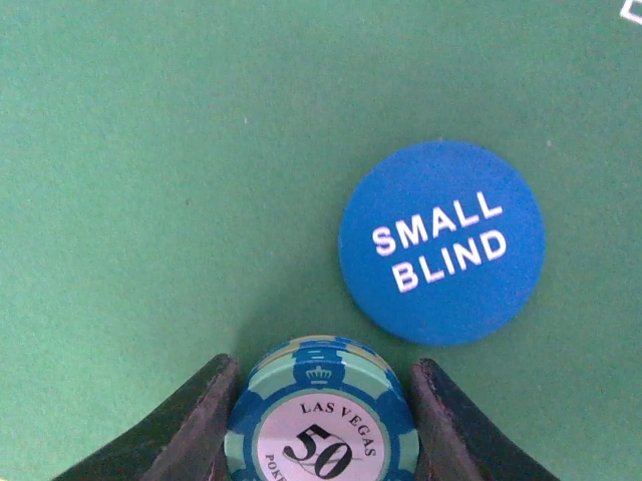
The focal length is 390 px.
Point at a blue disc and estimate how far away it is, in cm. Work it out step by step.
Position in the image: (442, 237)
Opposite edges: (339, 243), (545, 243)
Apparent size = 545 - 339 = 206 px
Physical size ≈ 4.8 cm
Depth = focal length * physical size / apparent size = 390 * 4.8 / 206 = 9.1 cm
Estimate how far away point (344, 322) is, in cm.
9.7
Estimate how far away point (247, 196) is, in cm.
9.7
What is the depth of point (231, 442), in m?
0.079
